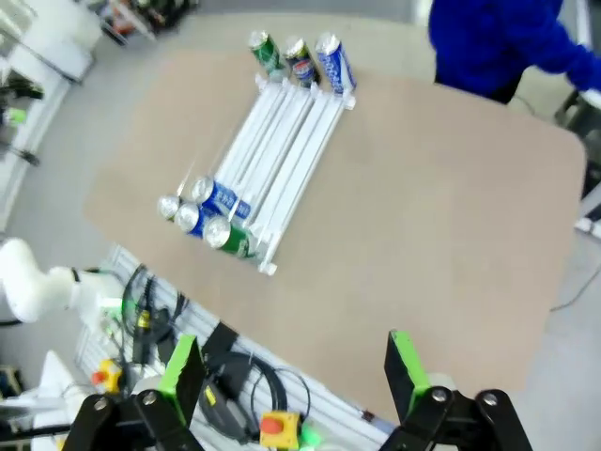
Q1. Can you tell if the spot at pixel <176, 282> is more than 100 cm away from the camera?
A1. no

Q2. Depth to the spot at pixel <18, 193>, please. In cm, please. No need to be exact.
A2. 296 cm

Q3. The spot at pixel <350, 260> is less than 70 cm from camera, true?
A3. yes

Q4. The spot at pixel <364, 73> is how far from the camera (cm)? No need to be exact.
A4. 66 cm

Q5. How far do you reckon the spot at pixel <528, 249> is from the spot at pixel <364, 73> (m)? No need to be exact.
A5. 0.47 m

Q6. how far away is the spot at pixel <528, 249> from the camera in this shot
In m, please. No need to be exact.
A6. 0.47 m

